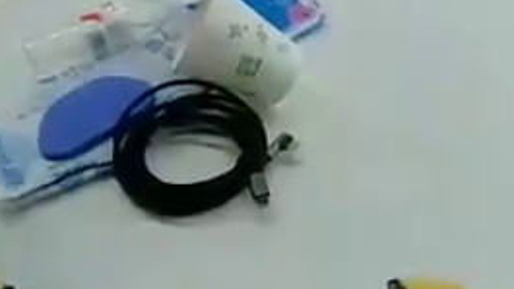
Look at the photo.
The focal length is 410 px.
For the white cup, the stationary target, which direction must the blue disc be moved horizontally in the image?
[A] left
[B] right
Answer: B
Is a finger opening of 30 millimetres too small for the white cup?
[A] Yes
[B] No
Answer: A
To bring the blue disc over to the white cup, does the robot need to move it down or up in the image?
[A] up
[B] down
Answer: A
